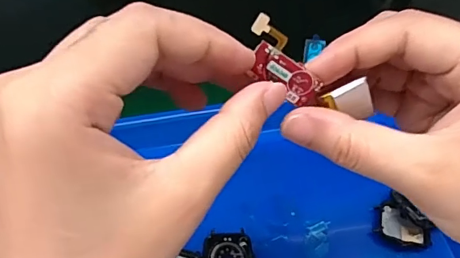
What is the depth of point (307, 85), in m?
0.169
